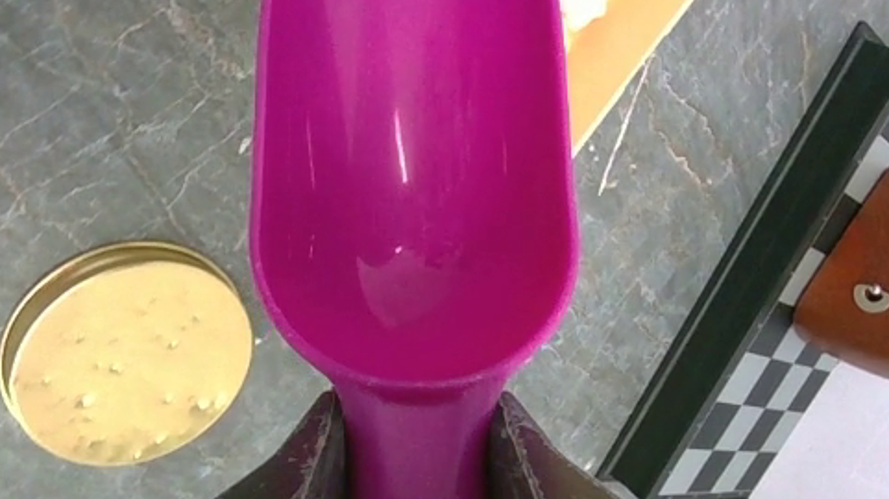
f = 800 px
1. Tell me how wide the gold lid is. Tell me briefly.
In reality, the gold lid is 8.0 cm wide.
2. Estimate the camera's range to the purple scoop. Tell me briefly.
Looking through the camera, the purple scoop is about 15.7 cm away.
